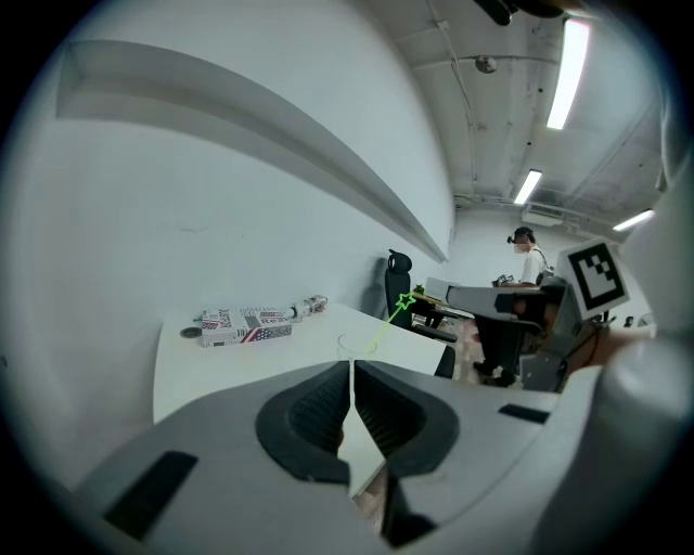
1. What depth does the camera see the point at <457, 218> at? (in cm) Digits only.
404.9
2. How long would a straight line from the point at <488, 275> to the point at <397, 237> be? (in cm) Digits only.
377.5
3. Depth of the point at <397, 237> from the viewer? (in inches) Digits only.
59.7
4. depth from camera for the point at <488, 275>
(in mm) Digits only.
3519
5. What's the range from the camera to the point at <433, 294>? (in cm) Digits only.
190.0
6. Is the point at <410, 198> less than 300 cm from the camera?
Yes
